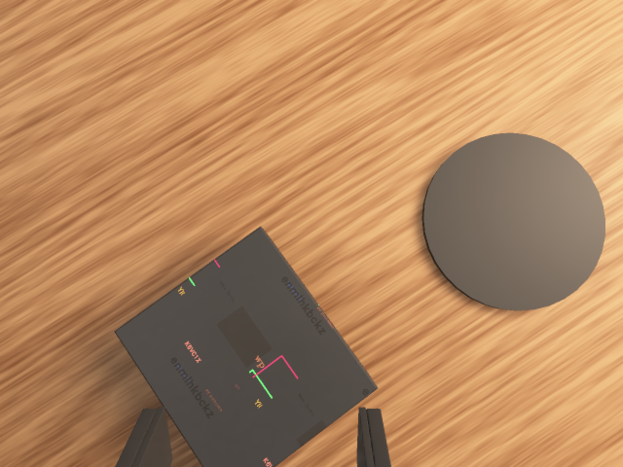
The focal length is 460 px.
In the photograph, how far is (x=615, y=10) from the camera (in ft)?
0.85

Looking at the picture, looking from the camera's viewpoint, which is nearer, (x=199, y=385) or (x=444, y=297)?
(x=199, y=385)

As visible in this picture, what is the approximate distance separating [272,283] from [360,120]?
10.8cm

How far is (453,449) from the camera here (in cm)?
22.9

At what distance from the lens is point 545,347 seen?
0.772ft

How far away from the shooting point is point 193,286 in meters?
0.20

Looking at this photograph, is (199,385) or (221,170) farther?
(221,170)

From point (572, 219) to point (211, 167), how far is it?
0.19 metres

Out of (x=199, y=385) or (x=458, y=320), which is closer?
(x=199, y=385)

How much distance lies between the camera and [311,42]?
0.26 meters

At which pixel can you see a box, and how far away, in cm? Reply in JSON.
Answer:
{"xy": [245, 358], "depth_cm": 20.0}

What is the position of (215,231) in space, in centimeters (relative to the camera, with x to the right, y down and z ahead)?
(-5.1, -0.1, 24.6)

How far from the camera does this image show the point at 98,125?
10.06 inches

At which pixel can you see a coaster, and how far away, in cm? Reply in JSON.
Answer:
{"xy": [514, 222], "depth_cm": 24.0}

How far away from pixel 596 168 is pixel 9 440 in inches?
13.31

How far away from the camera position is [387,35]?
26.0cm

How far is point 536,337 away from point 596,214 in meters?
0.07

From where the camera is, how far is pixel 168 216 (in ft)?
0.81

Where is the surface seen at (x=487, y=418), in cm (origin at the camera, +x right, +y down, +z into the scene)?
(8.8, 9.3, 23.1)
